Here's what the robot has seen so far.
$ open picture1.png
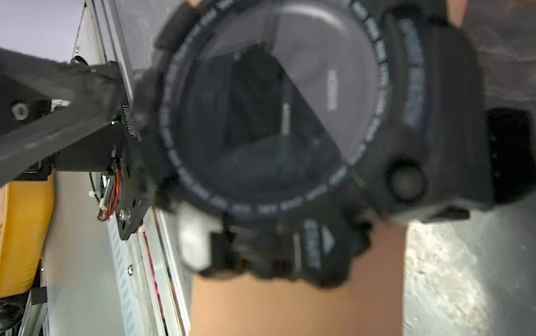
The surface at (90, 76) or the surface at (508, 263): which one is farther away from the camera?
the surface at (90, 76)
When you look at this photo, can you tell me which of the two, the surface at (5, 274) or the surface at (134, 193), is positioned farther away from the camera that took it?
the surface at (5, 274)
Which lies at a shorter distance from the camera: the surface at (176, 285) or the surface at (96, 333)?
the surface at (176, 285)
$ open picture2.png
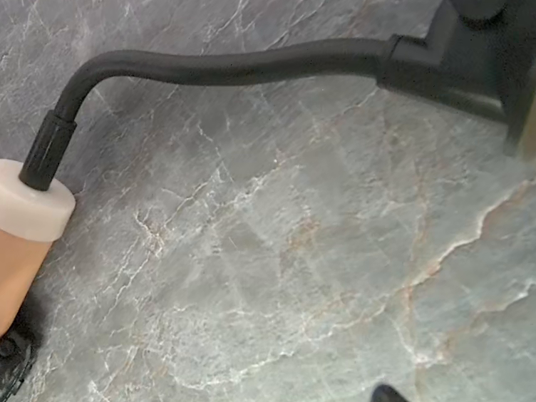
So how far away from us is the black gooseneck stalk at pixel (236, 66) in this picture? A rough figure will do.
19 cm
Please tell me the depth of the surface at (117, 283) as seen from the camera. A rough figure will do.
23 cm
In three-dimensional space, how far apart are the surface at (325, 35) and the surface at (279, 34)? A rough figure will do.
2 cm
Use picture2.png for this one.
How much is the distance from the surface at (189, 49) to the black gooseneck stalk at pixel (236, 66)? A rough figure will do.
3 cm
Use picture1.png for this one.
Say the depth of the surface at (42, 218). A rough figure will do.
69 cm
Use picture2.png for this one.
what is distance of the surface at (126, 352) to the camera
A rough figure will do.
23 cm
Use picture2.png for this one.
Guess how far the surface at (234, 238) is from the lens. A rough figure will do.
21 cm
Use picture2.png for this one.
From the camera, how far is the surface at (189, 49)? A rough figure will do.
21 cm
